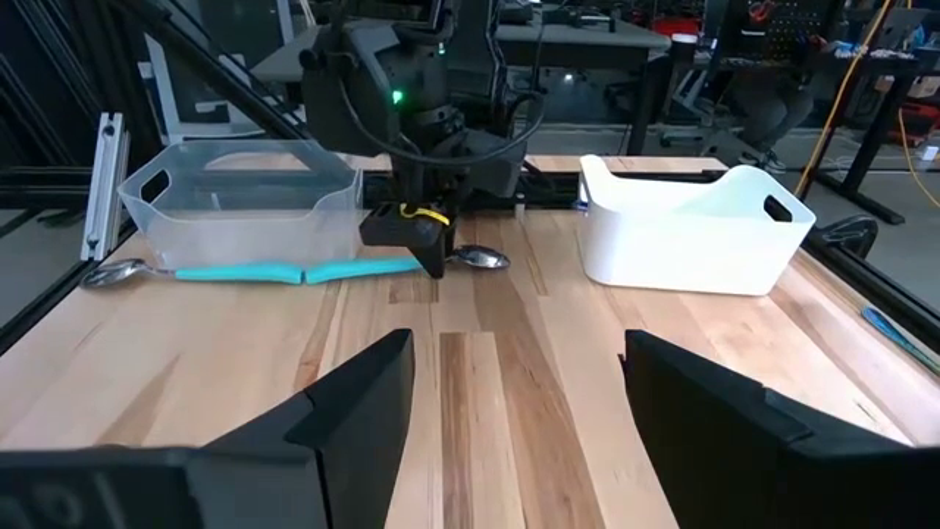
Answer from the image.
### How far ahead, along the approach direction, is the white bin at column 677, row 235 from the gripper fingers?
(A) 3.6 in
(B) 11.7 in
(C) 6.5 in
(B)

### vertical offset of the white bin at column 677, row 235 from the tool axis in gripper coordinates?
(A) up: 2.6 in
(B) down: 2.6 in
(B)

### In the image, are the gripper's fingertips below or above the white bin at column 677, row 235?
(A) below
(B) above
(A)

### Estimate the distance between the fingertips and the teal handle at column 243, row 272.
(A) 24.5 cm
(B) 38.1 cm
(B)

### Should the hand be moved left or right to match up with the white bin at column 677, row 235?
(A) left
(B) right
(B)

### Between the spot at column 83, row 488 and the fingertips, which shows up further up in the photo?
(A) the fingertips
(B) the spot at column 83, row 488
(A)

